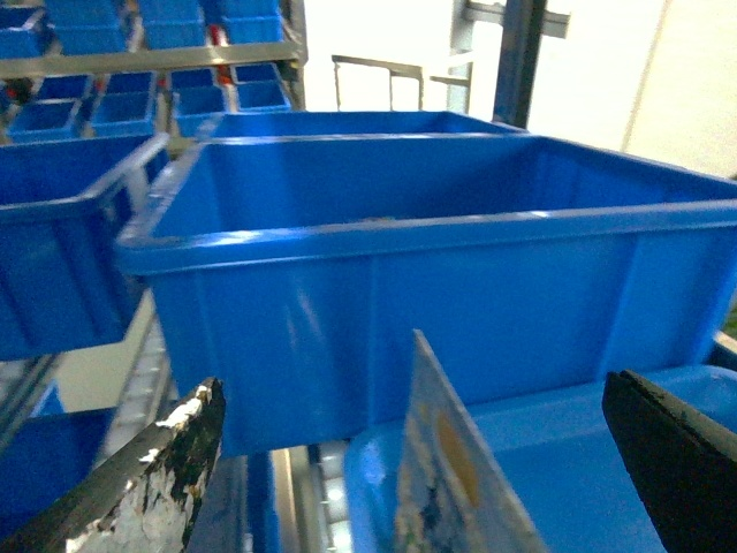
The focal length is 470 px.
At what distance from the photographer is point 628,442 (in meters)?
0.095

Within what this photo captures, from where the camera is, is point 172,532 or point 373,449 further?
point 373,449

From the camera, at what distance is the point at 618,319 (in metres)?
0.351

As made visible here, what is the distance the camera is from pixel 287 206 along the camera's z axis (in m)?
0.593

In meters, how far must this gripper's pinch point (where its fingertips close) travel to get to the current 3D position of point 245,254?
0.171

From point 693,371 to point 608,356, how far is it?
76 mm

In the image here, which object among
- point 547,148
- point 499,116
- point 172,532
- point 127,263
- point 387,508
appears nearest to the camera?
point 172,532

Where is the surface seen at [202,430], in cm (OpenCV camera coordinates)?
(-3.3, 2.7, 8.7)

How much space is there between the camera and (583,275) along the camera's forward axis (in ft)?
1.062

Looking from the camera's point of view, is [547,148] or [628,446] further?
[547,148]

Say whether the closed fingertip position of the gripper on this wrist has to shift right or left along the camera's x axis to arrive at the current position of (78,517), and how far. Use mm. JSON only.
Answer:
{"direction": "left", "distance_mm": 49}

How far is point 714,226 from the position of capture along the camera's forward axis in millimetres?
324

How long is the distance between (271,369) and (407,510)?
0.383 ft

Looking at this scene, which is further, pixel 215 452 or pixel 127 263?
pixel 127 263

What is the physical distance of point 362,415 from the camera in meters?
0.329

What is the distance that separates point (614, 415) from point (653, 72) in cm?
164.8

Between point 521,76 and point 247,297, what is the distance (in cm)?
67.4

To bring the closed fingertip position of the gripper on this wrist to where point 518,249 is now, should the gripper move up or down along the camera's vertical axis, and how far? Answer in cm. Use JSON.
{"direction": "up", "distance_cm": 4.6}

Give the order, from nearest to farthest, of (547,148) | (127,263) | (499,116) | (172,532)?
(172,532) < (127,263) < (547,148) < (499,116)

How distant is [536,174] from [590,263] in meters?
0.374

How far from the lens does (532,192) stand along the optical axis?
0.664 meters

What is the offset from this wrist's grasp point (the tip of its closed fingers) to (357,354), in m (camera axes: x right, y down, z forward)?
(-0.023, 0.022, 0.202)

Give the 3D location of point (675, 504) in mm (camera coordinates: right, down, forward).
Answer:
(52, 39, 81)

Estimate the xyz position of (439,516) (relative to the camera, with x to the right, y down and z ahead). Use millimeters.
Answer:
(26, 100, 200)

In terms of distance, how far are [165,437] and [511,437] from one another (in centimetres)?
31.3

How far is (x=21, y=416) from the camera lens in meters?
0.471

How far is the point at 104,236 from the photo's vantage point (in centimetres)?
47.5
